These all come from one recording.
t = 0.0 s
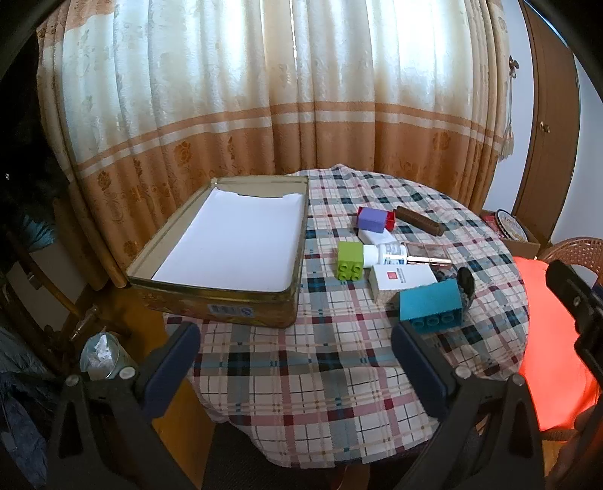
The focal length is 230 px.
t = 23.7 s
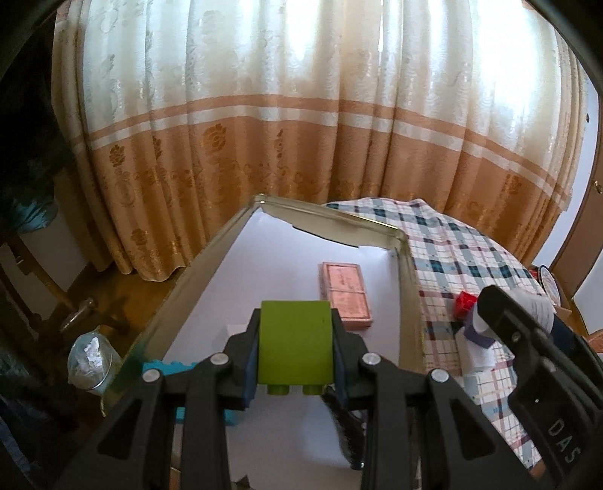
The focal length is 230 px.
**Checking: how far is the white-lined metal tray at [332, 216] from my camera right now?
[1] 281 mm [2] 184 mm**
[1] 281 mm

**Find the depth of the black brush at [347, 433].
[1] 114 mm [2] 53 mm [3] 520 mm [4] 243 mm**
[1] 114 mm

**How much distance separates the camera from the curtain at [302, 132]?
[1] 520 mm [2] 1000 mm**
[1] 520 mm

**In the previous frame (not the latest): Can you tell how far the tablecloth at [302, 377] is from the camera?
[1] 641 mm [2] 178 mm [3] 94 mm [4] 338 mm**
[2] 178 mm

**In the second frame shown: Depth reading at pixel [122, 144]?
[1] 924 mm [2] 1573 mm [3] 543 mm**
[3] 543 mm

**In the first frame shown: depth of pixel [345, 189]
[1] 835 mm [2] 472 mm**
[2] 472 mm

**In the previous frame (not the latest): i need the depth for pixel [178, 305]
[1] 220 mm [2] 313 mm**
[1] 220 mm

